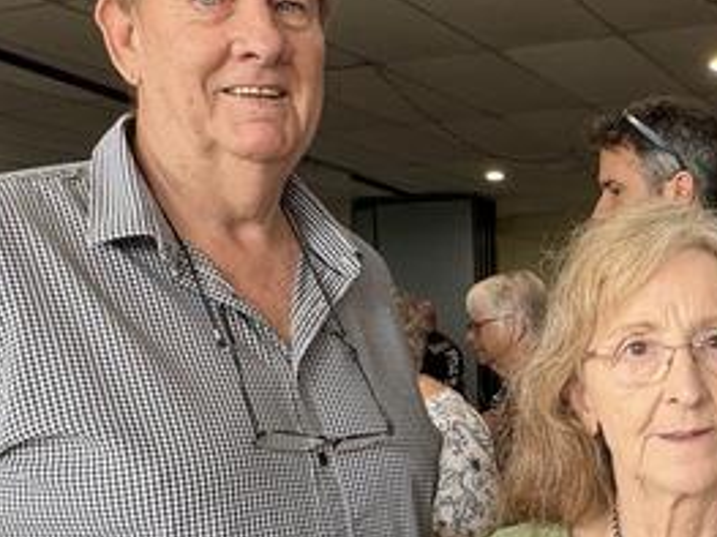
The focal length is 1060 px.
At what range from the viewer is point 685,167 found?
1955 millimetres

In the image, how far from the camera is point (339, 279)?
1.40 metres

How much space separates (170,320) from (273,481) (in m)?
0.21

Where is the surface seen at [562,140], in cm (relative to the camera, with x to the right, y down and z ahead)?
(157, -99, 808)

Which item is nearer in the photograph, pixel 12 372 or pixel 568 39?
pixel 12 372

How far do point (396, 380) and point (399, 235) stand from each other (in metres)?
9.86

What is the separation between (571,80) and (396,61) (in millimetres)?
1086

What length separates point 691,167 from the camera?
1964 mm

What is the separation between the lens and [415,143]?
8.29 m

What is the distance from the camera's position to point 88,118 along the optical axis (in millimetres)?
7680

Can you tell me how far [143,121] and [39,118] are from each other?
266 inches

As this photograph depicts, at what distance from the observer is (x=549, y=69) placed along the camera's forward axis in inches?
241

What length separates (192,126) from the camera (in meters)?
1.26

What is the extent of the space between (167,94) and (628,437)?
0.65 metres

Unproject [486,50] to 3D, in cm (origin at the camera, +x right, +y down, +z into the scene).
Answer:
(70, -118, 580)

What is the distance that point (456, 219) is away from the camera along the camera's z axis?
1092 cm

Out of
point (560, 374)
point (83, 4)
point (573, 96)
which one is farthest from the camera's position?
point (573, 96)

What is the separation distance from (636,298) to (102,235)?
23.3 inches

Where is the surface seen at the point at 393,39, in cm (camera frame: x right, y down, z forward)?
(20, -118, 564)

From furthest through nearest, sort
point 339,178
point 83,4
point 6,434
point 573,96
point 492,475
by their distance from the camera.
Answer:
point 339,178 → point 573,96 → point 83,4 → point 492,475 → point 6,434

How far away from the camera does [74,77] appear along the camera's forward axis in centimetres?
659

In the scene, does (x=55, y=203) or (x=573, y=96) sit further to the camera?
(x=573, y=96)

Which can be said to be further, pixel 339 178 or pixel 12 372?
pixel 339 178
